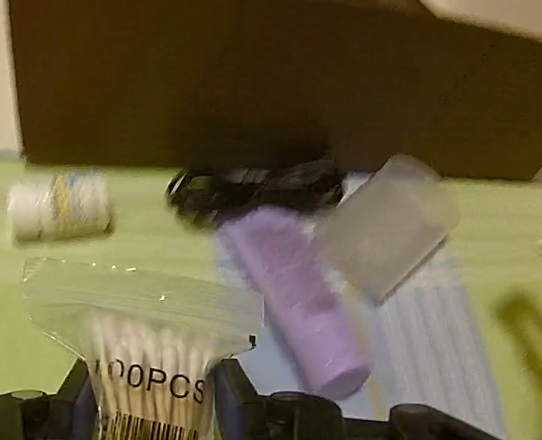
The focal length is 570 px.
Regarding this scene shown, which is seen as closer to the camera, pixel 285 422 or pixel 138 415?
pixel 285 422

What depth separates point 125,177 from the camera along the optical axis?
296 millimetres

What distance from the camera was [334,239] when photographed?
0.996 ft

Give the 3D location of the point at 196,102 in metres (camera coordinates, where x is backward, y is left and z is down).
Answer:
(-0.268, 0.035, -0.056)

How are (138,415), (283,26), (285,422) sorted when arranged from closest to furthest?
(285,422)
(138,415)
(283,26)

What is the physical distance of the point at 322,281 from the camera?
0.879ft

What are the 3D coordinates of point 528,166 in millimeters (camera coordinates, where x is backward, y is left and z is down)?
(-367, -180, -37)

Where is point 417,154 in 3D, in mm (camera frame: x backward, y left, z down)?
(-333, -88, -39)

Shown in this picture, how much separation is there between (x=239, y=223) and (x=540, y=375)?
0.632 feet

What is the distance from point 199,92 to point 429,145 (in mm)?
145

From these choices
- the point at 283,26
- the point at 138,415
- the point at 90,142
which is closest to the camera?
the point at 138,415

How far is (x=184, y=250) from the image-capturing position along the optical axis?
28.0 centimetres

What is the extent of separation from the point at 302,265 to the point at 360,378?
62 mm

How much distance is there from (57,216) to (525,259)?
28.1 centimetres

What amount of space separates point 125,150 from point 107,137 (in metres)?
0.013

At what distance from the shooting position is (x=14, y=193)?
246 millimetres

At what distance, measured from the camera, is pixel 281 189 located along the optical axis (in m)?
0.302

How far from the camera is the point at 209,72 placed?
25.3 centimetres

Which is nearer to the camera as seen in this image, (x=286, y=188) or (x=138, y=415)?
(x=138, y=415)

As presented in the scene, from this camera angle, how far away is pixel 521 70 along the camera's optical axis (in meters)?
0.284

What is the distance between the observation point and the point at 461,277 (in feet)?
1.044

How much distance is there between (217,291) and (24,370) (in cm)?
11.4

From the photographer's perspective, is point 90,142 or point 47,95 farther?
point 90,142
